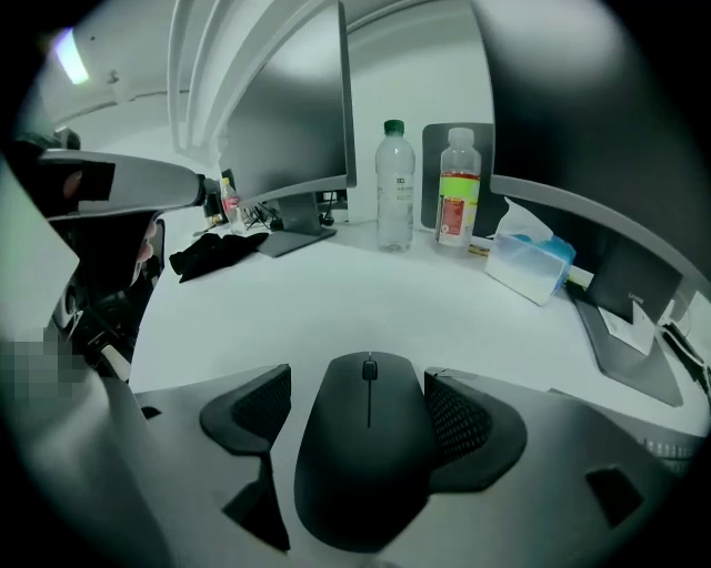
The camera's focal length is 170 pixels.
Question: what's the real distance the point at x=212, y=209 to the point at x=339, y=134
Report lengths in m. No need to be exact.
Answer: 1.52 m

Question: what's the real distance the point at x=270, y=398 to the point at x=313, y=292
Report lengths in m. No need to be exact.
Answer: 0.15 m

Question: what's the real distance the point at x=387, y=358 to the point at x=222, y=364
Report lengths in m. No need to be exact.
Answer: 0.14 m

